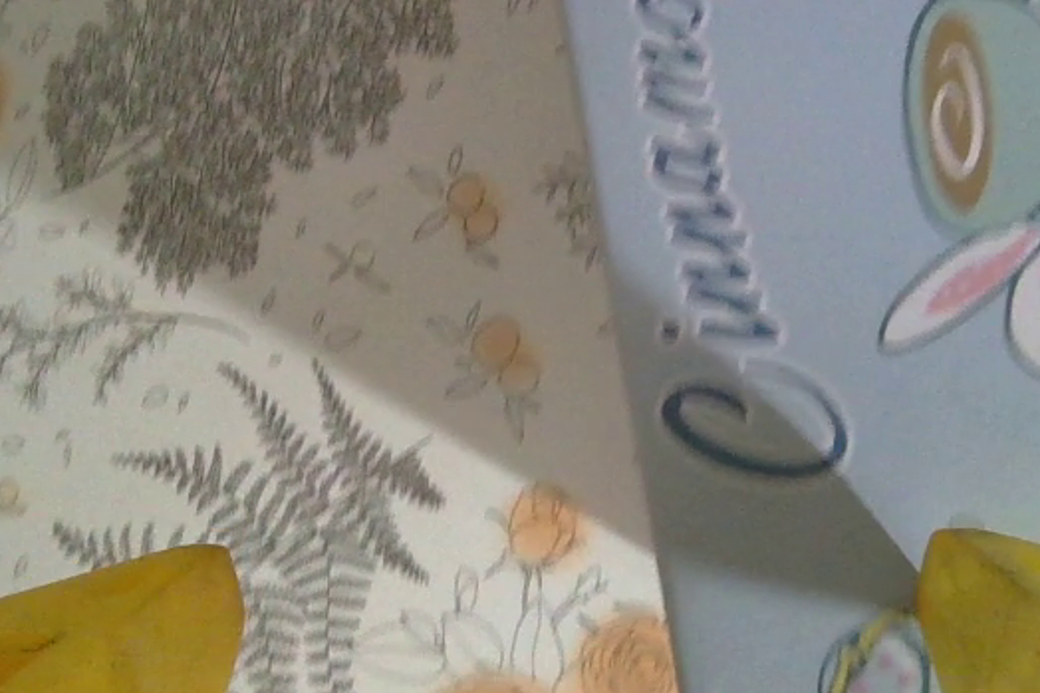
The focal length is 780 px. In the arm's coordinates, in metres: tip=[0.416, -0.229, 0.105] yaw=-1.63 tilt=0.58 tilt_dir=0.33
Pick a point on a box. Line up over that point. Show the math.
Box: at (884, 46)
Where the gripper would land: (666, 475)
Error right in the picture ≈ 0.039 m
Error up in the picture ≈ 0.066 m
Picture right, in the arm's axes = (cos(yaw), sin(yaw)) = (cos(-1.63), sin(-1.63)) = (-0.059, -0.998)
Picture up, in the arm's axes = (-sin(yaw), cos(yaw)) = (0.998, -0.059)
Move = error right × picture right + error up × picture up = 0.039 × (-0.059, -0.998) + 0.066 × (0.998, -0.059) = (0.064, -0.043) m
Target = tip + move = (0.416, -0.229) + (0.064, -0.043) = (0.480, -0.272) m
Length of the move = √(0.064² + (-0.043)²) = 0.077 m
Lined up already (within 0.02 m)? 0.077 ≥ 0.02, so no
